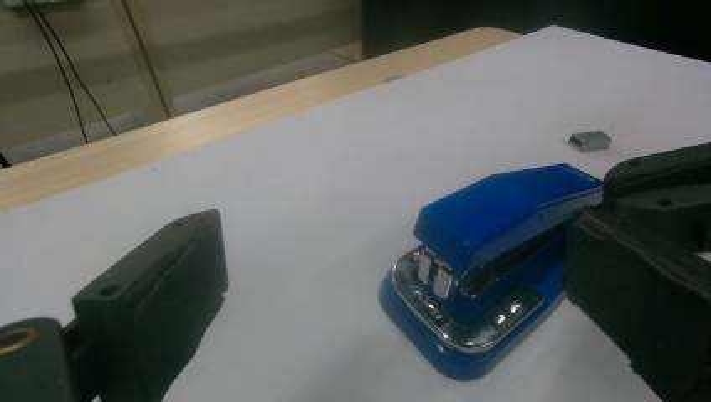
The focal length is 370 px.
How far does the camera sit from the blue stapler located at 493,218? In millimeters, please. 127 millimeters
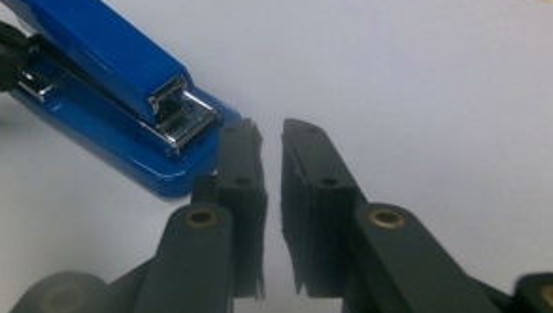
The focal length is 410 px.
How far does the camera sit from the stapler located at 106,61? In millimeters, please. 152 millimeters
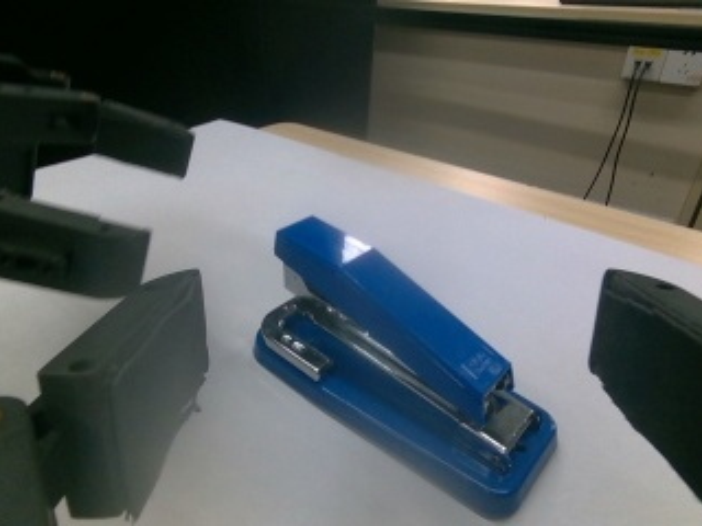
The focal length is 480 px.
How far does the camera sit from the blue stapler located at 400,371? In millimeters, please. 187 millimeters
